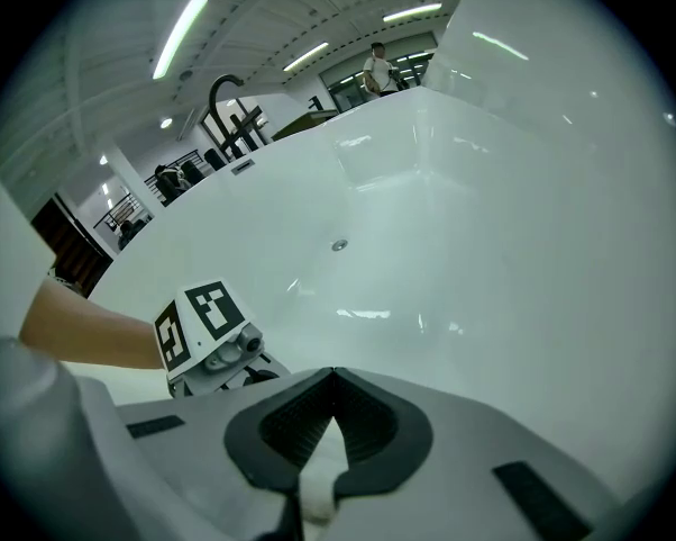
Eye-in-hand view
### does the camera sit more than 40 cm from the surface at (432, 144)
yes

### Is it more than 40 cm from the camera to the surface at (273, 273)?
yes

### At what distance from the camera does the surface at (385, 153) appear?
The range from the camera to the surface at (385, 153) is 78.2 cm.

### camera to the surface at (238, 308) distance pls
Judging by eye, the surface at (238, 308) is 18.0 cm from the camera.

### Of the two, the surface at (355, 128) and the surface at (203, 335), which one is farther back?
Comparing the surface at (203, 335) and the surface at (355, 128), the more distant object is the surface at (355, 128).

### What's the camera's distance to the surface at (338, 235)?
From the lens, the surface at (338, 235) is about 69.1 cm away.

